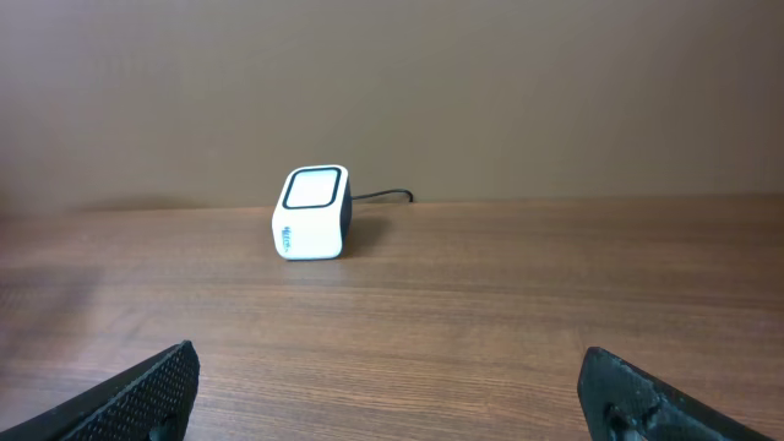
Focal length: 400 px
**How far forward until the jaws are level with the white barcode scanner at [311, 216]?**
38.1 cm

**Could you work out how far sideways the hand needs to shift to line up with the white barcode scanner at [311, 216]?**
9.8 cm to the left

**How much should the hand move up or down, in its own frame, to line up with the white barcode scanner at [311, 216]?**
13.2 cm down

